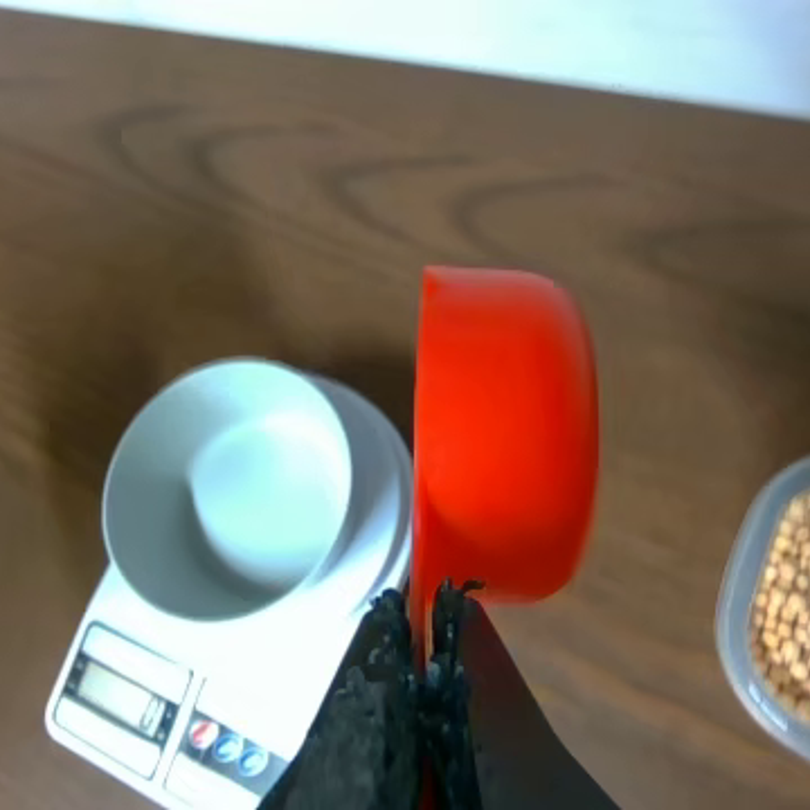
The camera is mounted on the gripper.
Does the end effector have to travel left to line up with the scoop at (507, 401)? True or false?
False.
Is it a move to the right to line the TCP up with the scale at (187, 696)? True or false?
False.
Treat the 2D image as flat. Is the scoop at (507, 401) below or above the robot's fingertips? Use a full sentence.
The scoop at (507, 401) appears above the robot's fingertips in the 2D image.
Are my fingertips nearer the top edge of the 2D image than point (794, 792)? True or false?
True.
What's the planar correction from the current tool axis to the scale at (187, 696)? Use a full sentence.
Move the gripper 11 cm to the left and 21 cm down.
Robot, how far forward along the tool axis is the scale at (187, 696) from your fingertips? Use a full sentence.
The gripper's remaining advance to be level with the scale at (187, 696) is 19 cm.
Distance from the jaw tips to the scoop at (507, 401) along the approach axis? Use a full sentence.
The approach-axis offset between the TCP and the scoop at (507, 401) is 2 cm.
